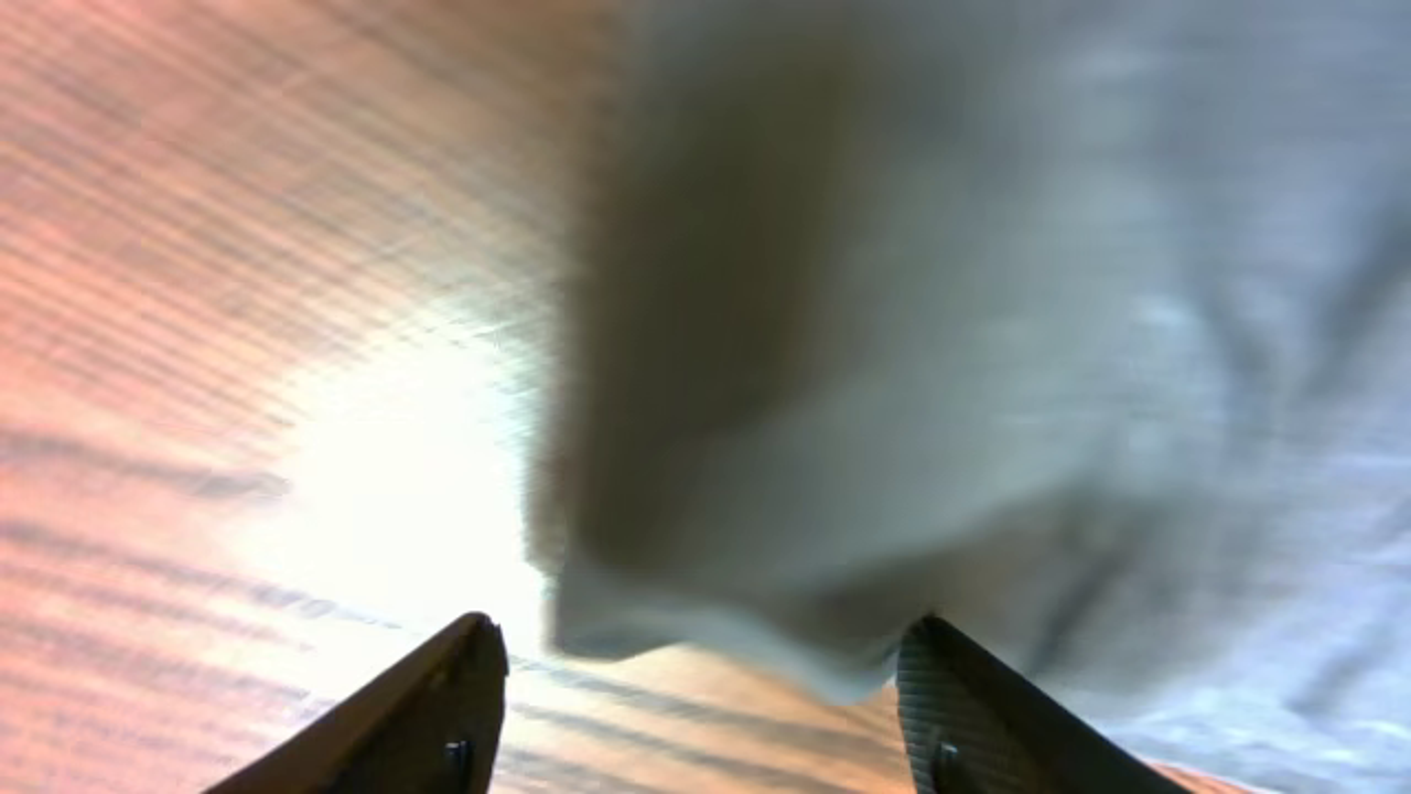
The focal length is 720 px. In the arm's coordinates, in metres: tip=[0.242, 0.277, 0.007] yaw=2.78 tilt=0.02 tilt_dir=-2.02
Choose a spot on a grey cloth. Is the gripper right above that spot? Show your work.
Grey cloth: at (993, 360)
Spot straight below the gripper: (698, 579)
Error right in the image ≈ 0.039 m
Error up in the image ≈ 0.036 m
Image right, in the arm's axes = (cos(yaw), sin(yaw)) = (cos(2.78), sin(2.78)) = (-0.935, 0.354)
Image up, in the arm's axes = (-sin(yaw), cos(yaw)) = (-0.354, -0.935)
Move = error right × image right + error up × image up = 0.039 × (-0.935, 0.354) + 0.036 × (-0.354, -0.935) = (-0.049, -0.020) m
Goal = tip + move = (0.242, 0.277) + (-0.049, -0.020) = (0.193, 0.257) m
Distance to move = √((-0.049)² + (-0.020)²) = 0.053 m
Lined up (within 0.02 m)? 0.053 ≥ 0.02, so no
